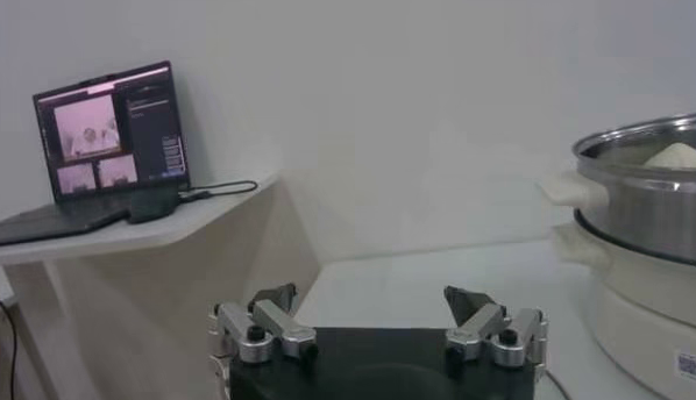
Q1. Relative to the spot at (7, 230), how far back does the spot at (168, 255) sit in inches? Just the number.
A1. 9.7

